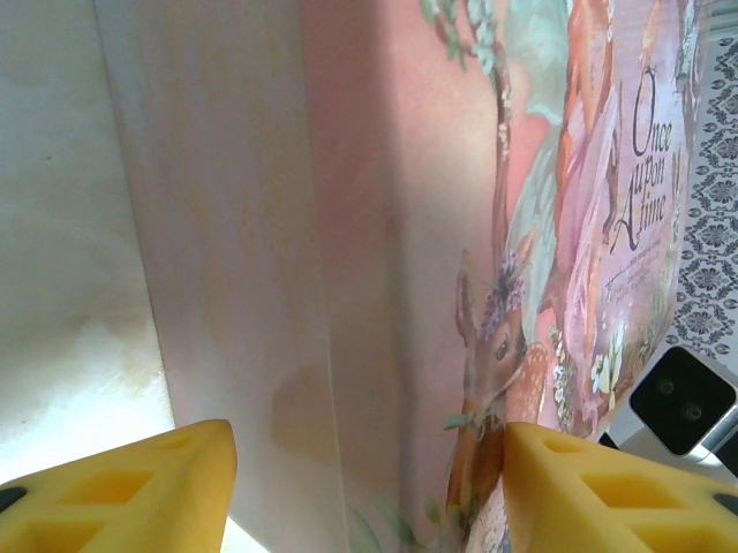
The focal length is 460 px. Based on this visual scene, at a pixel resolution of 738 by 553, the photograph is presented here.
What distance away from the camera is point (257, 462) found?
0.316ft

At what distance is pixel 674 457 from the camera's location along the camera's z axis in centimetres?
20.7

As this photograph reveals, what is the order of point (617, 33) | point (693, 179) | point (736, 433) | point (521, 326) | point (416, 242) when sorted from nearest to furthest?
1. point (416, 242)
2. point (521, 326)
3. point (617, 33)
4. point (736, 433)
5. point (693, 179)

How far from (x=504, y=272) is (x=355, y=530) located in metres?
0.053

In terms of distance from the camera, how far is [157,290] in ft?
0.373

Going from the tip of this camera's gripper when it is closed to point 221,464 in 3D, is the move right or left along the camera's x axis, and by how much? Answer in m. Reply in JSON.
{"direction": "left", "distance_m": 0.027}

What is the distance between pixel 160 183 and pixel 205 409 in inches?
2.12

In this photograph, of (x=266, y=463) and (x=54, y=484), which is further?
(x=266, y=463)

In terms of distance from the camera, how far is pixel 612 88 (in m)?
0.115

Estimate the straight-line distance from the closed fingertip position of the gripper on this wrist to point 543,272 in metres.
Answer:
0.053

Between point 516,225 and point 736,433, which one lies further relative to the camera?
point 736,433

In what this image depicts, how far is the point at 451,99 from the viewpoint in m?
0.064

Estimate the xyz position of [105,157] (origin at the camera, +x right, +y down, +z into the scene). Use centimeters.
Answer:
(-6.1, -2.9, 10.7)

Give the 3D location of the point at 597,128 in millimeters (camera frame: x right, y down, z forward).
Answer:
(58, -37, 111)

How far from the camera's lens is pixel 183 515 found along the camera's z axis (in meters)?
0.070

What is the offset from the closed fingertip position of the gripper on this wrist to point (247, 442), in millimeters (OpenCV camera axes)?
(-26, 1, 4)

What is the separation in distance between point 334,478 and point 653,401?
0.207m

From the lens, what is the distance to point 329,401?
0.072 meters

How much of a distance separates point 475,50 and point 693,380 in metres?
0.215

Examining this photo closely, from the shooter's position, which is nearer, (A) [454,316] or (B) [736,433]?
(A) [454,316]

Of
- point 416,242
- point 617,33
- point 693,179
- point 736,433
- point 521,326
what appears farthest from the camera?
point 693,179

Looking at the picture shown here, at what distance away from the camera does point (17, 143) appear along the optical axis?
9.4 cm

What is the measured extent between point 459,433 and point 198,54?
7.7cm

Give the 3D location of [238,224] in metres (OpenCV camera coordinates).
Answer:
(-0.021, -0.010, 0.078)

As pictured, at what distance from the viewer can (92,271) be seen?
10.8 cm

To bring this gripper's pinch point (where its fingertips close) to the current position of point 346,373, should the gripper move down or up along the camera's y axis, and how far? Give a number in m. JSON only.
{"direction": "up", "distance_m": 0.020}
